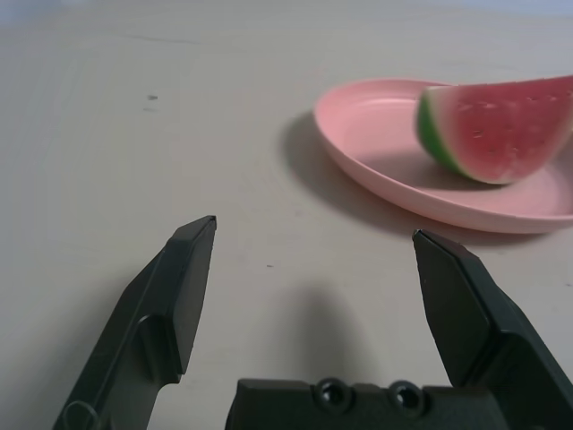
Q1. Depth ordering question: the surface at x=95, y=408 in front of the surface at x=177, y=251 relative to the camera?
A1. yes

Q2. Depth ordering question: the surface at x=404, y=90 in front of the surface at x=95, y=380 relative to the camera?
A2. no

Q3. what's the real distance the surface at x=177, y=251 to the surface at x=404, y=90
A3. 10.3 in

